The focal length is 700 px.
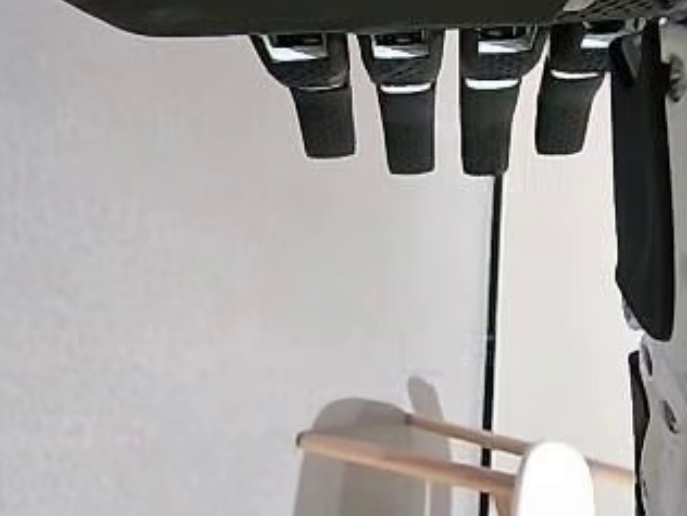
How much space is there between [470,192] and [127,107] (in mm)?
862

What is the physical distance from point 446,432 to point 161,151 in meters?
0.786

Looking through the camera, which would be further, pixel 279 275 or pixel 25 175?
pixel 279 275

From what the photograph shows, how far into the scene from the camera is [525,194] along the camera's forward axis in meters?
1.595

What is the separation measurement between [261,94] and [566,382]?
965 mm

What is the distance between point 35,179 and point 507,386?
1.168 metres

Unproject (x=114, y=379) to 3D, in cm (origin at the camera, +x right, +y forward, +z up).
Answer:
(-23.2, 78.2, -12.6)

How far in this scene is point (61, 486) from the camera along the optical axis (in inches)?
29.27

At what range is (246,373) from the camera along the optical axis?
940 millimetres

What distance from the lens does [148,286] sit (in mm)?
808

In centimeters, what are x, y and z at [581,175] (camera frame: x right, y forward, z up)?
(53.9, 152.9, 18.3)

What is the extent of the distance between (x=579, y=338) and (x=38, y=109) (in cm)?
118.1

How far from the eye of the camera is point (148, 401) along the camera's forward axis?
32.21 inches

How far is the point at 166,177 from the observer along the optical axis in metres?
0.819

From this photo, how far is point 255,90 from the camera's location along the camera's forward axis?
0.922 meters

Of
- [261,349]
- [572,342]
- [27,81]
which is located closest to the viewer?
[27,81]

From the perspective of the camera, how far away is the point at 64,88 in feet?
2.348

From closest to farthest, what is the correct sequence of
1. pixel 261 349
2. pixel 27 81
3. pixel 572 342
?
pixel 27 81 → pixel 261 349 → pixel 572 342

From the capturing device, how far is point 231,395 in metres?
0.920

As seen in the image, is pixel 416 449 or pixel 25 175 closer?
pixel 25 175

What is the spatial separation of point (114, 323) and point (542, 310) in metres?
1.040

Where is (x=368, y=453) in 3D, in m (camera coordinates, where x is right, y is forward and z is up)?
(0.038, 0.994, -0.271)
